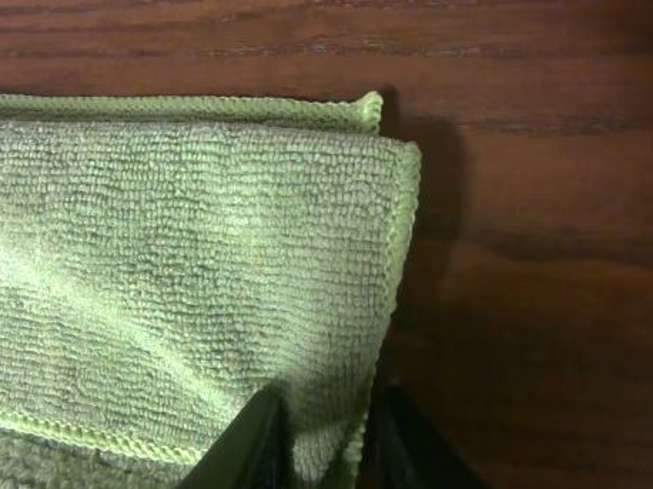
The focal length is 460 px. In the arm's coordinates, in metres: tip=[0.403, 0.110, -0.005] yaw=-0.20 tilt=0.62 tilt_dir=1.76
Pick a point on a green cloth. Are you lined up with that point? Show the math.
Green cloth: at (137, 248)
Going straight down, the gripper lands at: (321, 424)
Offset right in the picture ≈ -0.040 m
Offset up in the picture ≈ 0.036 m
Picture right, in the arm's axes = (cos(yaw), sin(yaw)) = (cos(-0.20), sin(-0.20)) = (0.980, -0.199)
Picture up, in the arm's axes = (-sin(yaw), cos(yaw)) = (0.199, 0.980)
Move = offset right × picture right + offset up × picture up = -0.040 × (0.980, -0.199) + 0.036 × (0.199, 0.980) = (-0.032, 0.043) m
Target = tip + move = (0.403, 0.110) + (-0.032, 0.043) = (0.371, 0.153) m
Distance to move = √((-0.032)² + 0.043²) = 0.054 m
Lined up (within 0.02 m)? 0.054 ≥ 0.02, so no
